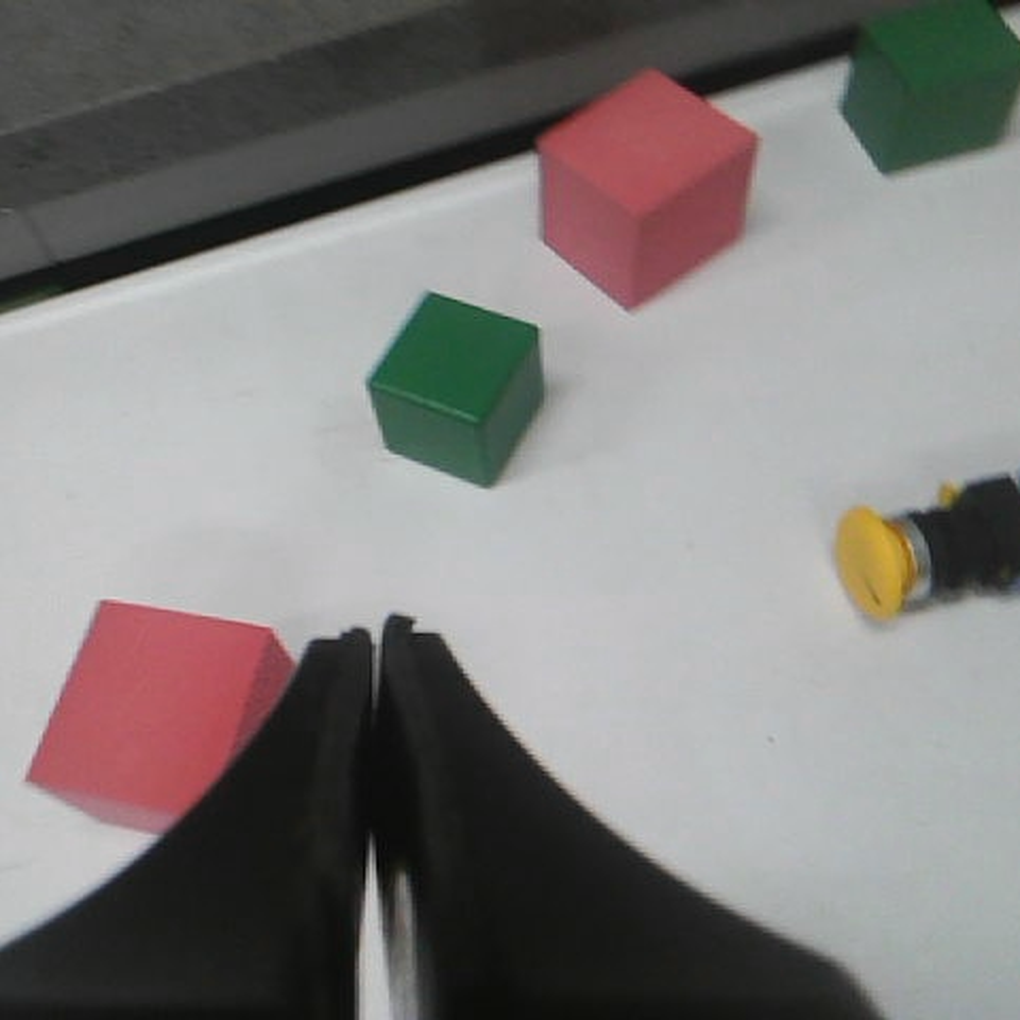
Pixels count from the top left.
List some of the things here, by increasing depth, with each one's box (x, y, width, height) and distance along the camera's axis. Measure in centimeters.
- red cube: [28, 601, 265, 232]; 32.2 cm
- green cube: [368, 293, 176, 194]; 36.9 cm
- red cube: [538, 70, 221, 238]; 38.6 cm

